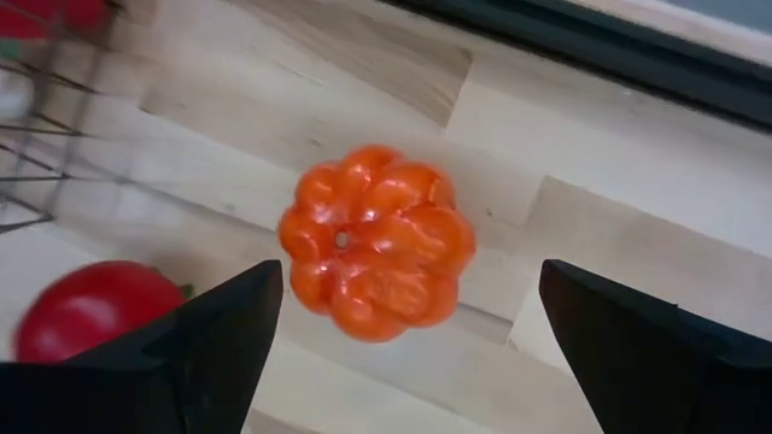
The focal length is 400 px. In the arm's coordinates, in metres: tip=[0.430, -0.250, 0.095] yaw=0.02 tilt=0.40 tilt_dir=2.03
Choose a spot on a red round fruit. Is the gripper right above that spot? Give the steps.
Red round fruit: at (89, 310)
Going straight down, the gripper lands at: (429, 265)
Offset right in the picture ≈ -0.142 m
Offset up in the picture ≈ -0.023 m
Picture right, in the arm's axes = (cos(yaw), sin(yaw)) = (cos(0.02), sin(0.02)) = (1.000, 0.020)
Picture up, in the arm's axes = (-sin(yaw), cos(yaw)) = (-0.020, 1.000)
Move = offset right × picture right + offset up × picture up = -0.142 × (1.000, 0.020) + (-0.023) × (-0.020, 1.000) = (-0.142, -0.026) m
Goal = tip + move = (0.430, -0.250) + (-0.142, -0.026) = (0.288, -0.276) m
Length of the move = √((-0.142)² + (-0.026)²) = 0.144 m
Lined up (within 0.02 m)? 0.144 ≥ 0.02, so no
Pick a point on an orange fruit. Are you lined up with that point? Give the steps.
Orange fruit: at (376, 241)
Going straight down, the gripper lands at: (429, 265)
Offset right in the picture ≈ -0.018 m
Offset up in the picture ≈ 0.008 m
Picture right, in the arm's axes = (cos(yaw), sin(yaw)) = (cos(0.02), sin(0.02)) = (1.000, 0.020)
Picture up, in the arm's axes = (-sin(yaw), cos(yaw)) = (-0.020, 1.000)
Move = offset right × picture right + offset up × picture up = -0.018 × (1.000, 0.020) + 0.008 × (-0.020, 1.000) = (-0.018, 0.008) m
Goal = tip + move = (0.430, -0.250) + (-0.018, 0.008) = (0.412, -0.242) m
Length of the move = √((-0.018)² + 0.008²) = 0.01970 m
Lined up (within 0.02 m)? 0.01970 < 0.02, so yes
